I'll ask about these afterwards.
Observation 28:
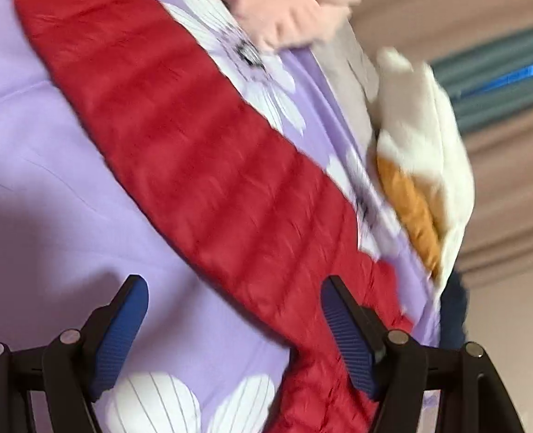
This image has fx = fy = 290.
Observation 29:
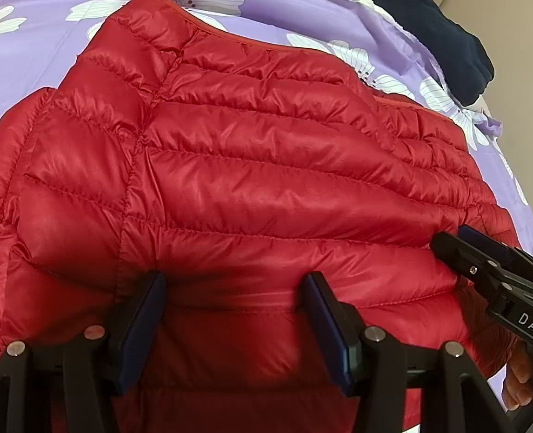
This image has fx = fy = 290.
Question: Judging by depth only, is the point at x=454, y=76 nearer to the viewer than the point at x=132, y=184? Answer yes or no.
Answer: No

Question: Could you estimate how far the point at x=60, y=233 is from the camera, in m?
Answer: Around 0.085 metres

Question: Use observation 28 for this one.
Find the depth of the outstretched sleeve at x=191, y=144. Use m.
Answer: Around 0.184 metres

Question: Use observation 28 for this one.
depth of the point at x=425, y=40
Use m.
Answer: Around 0.891 metres

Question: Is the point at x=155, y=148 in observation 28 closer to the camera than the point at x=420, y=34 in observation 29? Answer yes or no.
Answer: Yes

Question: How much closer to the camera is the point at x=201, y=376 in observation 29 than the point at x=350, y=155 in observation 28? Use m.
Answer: 0.376 metres

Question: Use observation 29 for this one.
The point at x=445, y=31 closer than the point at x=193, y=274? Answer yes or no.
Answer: No

